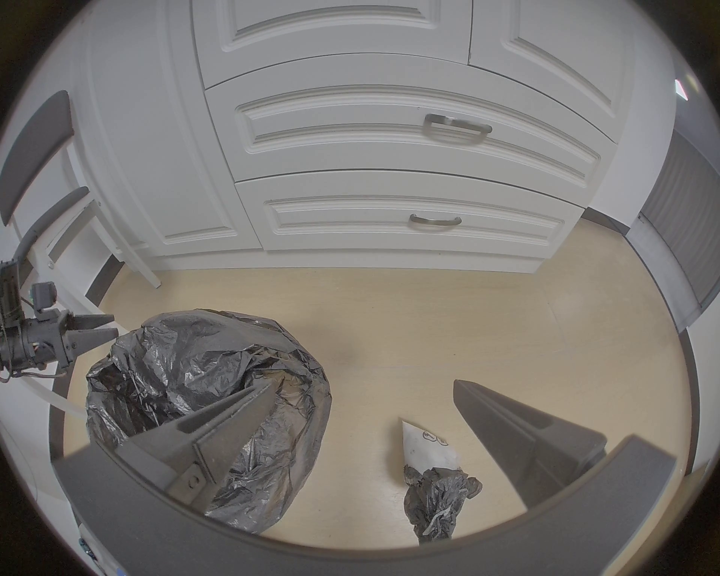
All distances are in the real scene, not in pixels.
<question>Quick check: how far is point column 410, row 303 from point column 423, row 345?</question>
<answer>10.4 cm</answer>
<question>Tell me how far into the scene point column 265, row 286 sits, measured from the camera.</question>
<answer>49.2 cm</answer>
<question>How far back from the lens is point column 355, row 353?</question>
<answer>38.2 cm</answer>
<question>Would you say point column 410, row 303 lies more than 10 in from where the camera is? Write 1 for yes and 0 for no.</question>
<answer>1</answer>
